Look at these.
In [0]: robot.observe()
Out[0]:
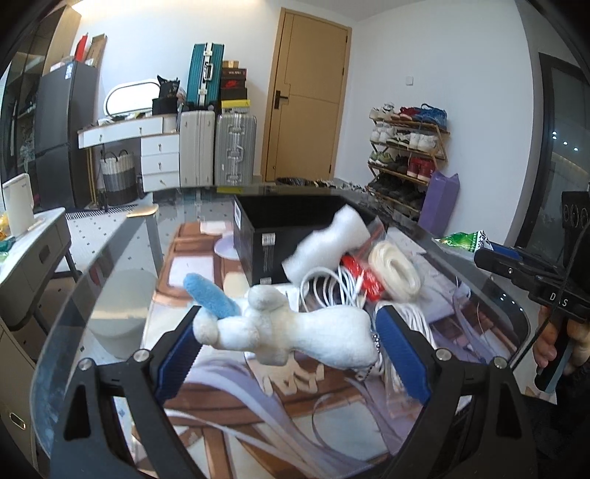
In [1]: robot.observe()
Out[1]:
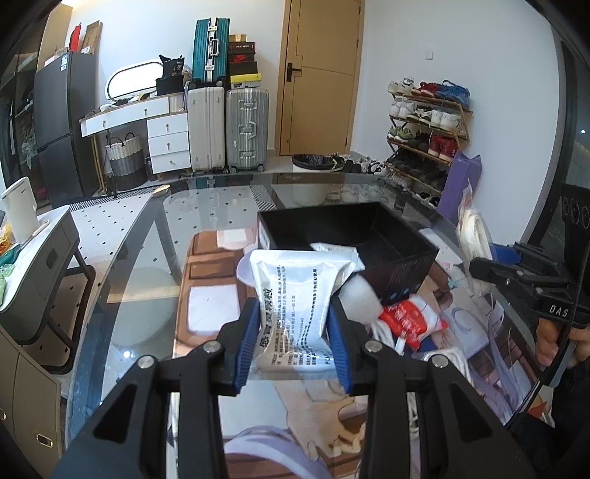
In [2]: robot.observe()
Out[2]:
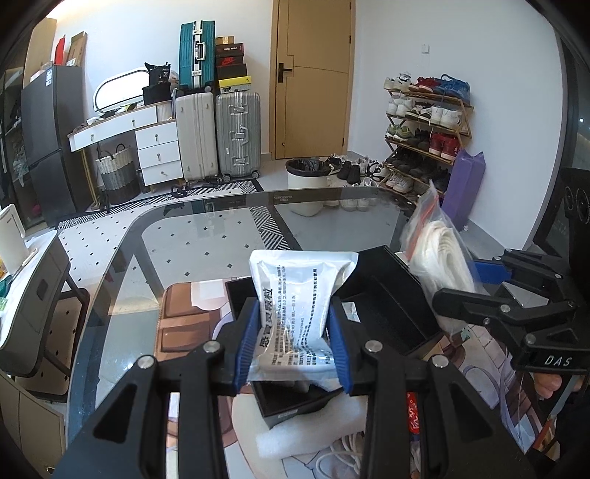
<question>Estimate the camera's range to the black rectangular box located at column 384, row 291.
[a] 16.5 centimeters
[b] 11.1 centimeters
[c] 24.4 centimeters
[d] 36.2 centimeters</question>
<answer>[c]</answer>
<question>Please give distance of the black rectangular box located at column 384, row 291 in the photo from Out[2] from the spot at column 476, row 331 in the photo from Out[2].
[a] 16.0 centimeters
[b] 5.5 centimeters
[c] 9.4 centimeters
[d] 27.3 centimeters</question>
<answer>[a]</answer>
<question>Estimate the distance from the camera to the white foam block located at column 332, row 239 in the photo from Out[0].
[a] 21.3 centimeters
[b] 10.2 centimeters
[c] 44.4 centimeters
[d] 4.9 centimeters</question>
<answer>[a]</answer>
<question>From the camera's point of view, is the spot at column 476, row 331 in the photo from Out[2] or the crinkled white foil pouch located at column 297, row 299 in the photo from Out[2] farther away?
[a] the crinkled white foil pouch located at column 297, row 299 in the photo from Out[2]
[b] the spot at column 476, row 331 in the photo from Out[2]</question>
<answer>[b]</answer>
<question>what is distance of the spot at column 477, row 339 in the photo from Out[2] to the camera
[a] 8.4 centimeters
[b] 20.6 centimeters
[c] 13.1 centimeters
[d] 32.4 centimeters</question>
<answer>[b]</answer>
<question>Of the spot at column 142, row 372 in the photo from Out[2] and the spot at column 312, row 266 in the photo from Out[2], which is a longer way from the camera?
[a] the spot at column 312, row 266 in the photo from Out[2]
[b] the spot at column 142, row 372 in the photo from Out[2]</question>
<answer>[a]</answer>
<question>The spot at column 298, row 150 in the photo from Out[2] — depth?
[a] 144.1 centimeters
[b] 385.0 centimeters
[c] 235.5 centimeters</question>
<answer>[c]</answer>
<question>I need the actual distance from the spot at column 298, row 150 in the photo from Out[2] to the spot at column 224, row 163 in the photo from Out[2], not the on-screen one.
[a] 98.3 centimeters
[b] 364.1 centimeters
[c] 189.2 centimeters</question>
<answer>[a]</answer>
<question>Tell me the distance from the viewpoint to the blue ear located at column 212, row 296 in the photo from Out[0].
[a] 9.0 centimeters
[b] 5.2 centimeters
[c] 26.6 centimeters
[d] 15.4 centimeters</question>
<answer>[a]</answer>
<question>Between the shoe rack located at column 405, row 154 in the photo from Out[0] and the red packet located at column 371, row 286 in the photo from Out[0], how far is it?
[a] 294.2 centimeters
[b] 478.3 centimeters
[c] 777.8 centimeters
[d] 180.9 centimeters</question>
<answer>[d]</answer>
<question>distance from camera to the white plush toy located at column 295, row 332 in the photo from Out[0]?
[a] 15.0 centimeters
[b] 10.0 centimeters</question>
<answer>[b]</answer>
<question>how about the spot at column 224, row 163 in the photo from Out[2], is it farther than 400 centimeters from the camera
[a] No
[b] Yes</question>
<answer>[a]</answer>
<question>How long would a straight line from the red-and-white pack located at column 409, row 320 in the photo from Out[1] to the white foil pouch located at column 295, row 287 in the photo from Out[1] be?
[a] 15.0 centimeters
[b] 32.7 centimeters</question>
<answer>[a]</answer>
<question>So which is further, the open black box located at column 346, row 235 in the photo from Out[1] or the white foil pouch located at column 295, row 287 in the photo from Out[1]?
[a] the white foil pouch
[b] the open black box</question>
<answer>[b]</answer>
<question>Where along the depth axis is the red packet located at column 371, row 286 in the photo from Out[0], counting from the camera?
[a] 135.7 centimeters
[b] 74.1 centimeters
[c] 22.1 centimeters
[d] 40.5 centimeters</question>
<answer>[c]</answer>
